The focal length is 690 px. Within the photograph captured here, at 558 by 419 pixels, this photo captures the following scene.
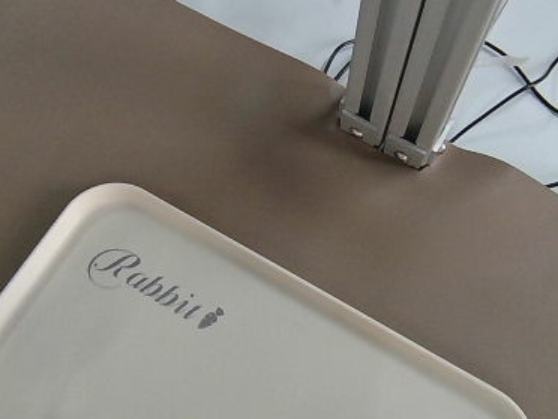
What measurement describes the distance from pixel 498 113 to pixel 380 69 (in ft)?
0.779

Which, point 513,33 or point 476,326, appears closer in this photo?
point 476,326

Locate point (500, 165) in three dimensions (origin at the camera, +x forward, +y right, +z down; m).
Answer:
(0.445, 0.142, -0.028)

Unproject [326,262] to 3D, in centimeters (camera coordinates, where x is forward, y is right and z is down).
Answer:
(42.6, 2.9, 3.2)

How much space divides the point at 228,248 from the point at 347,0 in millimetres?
310

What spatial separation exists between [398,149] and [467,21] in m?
0.135

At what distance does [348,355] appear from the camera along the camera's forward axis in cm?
40.4

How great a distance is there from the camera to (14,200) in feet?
1.458

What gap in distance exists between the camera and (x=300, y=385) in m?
0.398

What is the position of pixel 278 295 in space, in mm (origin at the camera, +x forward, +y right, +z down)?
(418, 0, 51)

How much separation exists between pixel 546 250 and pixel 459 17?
0.592 ft

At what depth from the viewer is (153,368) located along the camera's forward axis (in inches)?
15.86

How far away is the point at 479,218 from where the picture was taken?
43.5 centimetres

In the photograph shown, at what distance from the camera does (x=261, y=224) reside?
436 mm

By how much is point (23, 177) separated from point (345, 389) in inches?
9.62

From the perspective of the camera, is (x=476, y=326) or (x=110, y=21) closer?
(x=476, y=326)

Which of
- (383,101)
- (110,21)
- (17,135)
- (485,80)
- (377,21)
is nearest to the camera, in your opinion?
(377,21)

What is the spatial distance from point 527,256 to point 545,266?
12 millimetres

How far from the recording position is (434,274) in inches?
16.64

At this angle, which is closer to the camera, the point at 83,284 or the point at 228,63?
the point at 83,284

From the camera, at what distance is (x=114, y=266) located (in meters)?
0.426

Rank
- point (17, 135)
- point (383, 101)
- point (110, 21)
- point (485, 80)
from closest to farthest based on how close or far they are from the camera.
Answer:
point (383, 101) → point (17, 135) → point (110, 21) → point (485, 80)

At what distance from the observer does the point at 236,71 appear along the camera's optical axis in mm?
478
